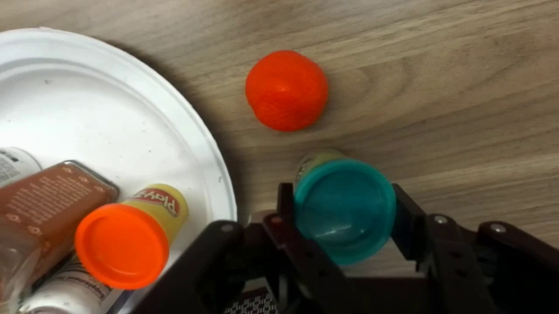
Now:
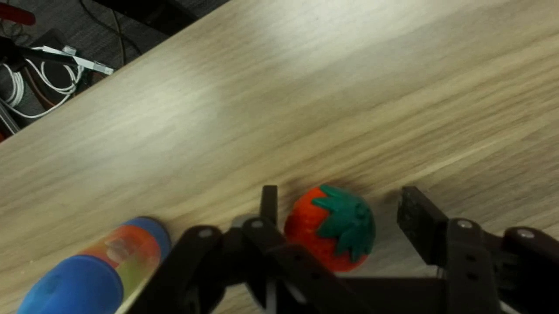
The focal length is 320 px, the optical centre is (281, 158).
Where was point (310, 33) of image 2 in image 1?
out of view
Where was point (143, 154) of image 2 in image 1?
out of view
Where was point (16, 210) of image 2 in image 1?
out of view
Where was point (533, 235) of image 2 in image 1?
on the gripper
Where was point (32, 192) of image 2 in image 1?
out of view
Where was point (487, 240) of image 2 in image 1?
on the gripper
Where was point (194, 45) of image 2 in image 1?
out of view
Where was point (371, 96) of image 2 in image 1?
out of view
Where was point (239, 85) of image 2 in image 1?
out of view
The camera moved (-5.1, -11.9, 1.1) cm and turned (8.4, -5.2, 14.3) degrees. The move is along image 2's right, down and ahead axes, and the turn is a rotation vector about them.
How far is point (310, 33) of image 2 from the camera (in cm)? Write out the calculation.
In image 1: out of view, so can't triangulate
Estimated depth ≈ 16.7 cm
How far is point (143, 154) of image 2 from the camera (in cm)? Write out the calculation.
In image 1: out of view, so can't triangulate
Estimated depth ≈ 18.8 cm
